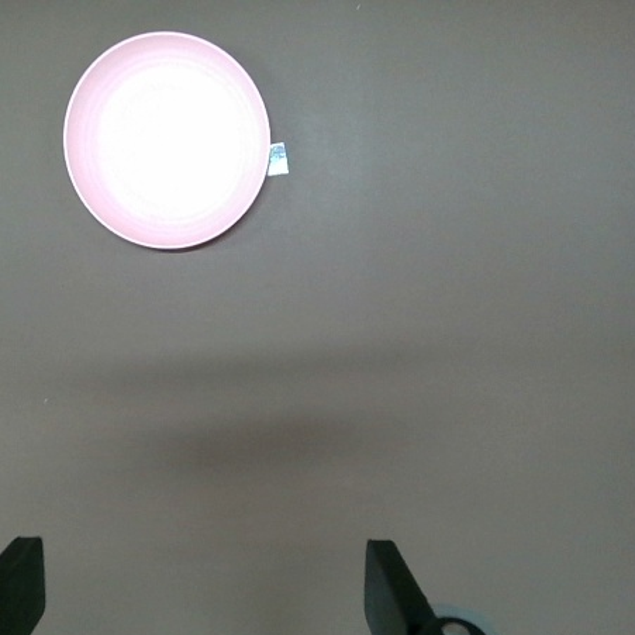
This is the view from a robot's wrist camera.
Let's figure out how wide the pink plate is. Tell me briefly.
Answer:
Around 19.5 cm, I'd say.
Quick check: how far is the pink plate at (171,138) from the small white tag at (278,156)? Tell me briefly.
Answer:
Close to 10.6 cm.
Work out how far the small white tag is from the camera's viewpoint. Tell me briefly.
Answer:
Looks like 53.7 cm.
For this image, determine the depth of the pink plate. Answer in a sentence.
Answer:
That's 53.3 cm.
